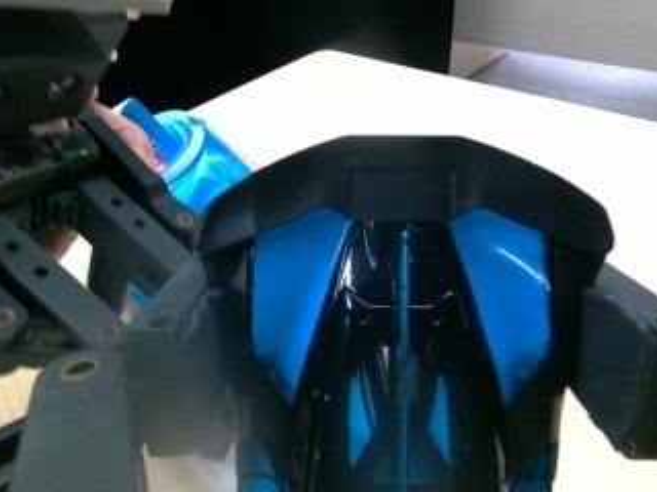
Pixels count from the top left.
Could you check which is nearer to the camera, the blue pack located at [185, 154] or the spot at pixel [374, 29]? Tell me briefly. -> The blue pack located at [185, 154].
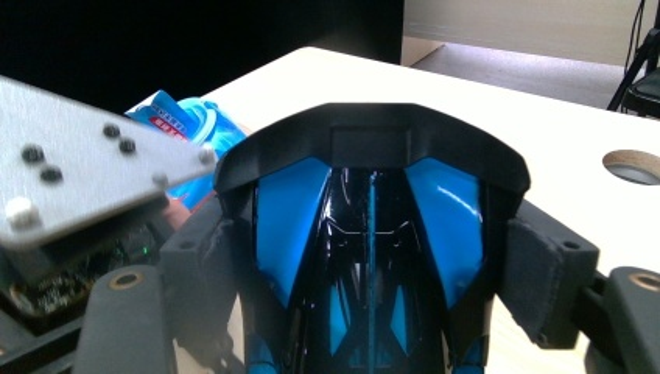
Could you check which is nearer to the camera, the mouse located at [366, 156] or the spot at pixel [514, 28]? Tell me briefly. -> The mouse located at [366, 156].
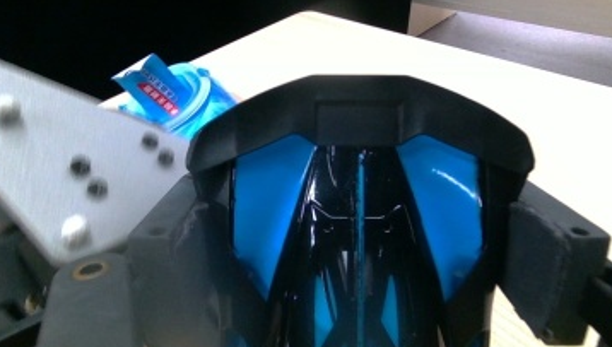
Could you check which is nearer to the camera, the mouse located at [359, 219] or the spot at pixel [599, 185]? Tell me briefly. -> The mouse located at [359, 219].
